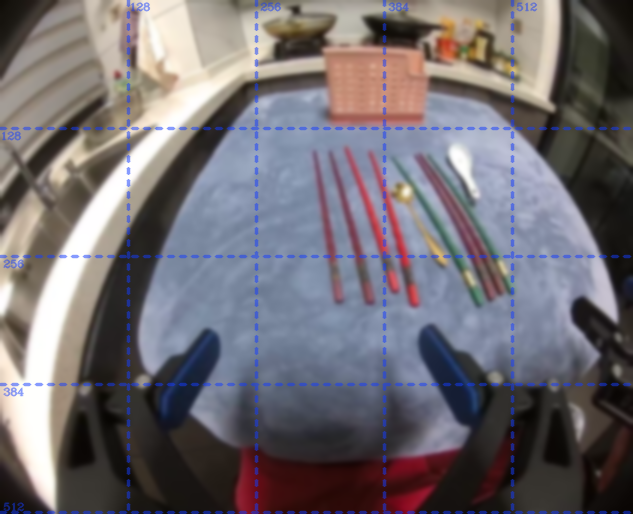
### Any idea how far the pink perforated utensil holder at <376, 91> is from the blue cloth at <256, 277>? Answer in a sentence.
They're about 35.7 cm apart.

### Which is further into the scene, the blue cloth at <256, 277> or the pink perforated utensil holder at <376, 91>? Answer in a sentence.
The pink perforated utensil holder is more distant.

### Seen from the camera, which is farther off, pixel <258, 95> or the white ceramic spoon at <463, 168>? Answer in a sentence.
I'd go with pixel <258, 95>.

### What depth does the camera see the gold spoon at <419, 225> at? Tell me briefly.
Depth: 25.6 cm.

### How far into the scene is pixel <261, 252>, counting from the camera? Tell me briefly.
25.7 cm, roughly.

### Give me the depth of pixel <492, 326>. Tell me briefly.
Somewhere near 18.2 cm.

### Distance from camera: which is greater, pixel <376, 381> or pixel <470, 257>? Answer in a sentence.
Pixel <470, 257> is the farther one.

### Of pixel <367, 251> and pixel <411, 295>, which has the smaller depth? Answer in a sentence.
Pretty sure it's pixel <411, 295>.

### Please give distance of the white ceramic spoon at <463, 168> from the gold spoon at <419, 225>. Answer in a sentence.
I'd say 14.7 cm.

